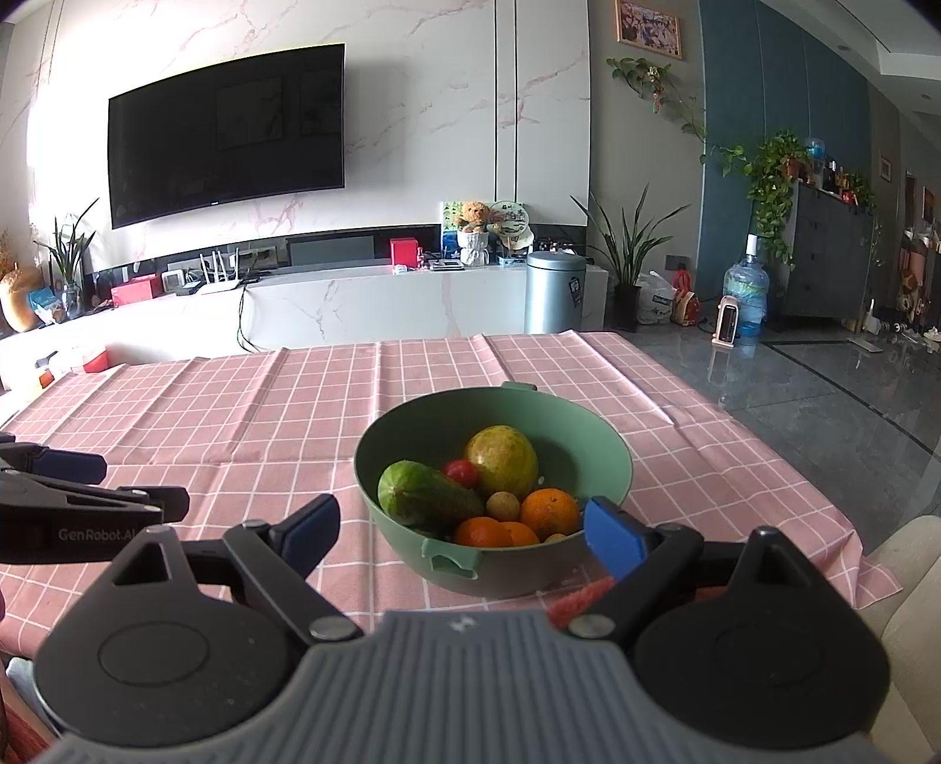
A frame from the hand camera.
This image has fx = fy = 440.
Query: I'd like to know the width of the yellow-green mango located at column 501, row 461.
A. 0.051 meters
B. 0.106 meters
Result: A.
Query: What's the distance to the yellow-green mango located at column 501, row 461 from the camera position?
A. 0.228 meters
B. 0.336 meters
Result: B.
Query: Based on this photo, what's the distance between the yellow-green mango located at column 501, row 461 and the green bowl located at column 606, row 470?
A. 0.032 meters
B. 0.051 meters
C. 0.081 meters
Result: C.
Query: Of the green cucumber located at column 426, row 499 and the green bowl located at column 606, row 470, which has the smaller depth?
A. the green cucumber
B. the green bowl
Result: A.
